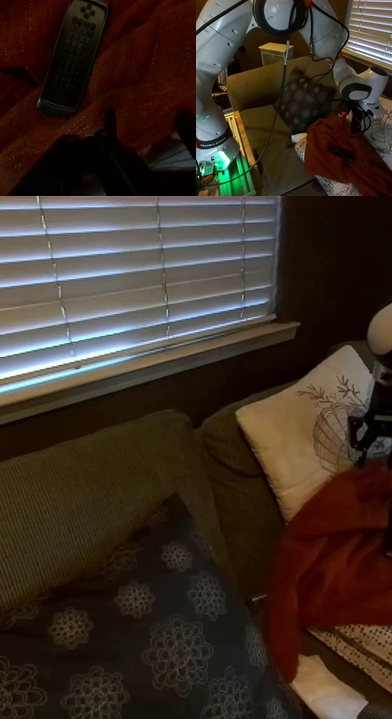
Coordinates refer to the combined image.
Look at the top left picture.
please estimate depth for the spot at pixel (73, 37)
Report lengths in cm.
Approximately 26.8 centimeters
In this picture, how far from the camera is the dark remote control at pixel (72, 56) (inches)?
Approximately 10.6 inches
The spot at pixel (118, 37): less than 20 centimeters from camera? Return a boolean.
False
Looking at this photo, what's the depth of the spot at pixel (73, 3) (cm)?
Approximately 26.3 centimeters
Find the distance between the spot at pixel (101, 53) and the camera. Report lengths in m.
Approximately 0.270 meters
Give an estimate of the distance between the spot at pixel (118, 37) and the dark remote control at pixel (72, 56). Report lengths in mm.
Approximately 63 millimeters
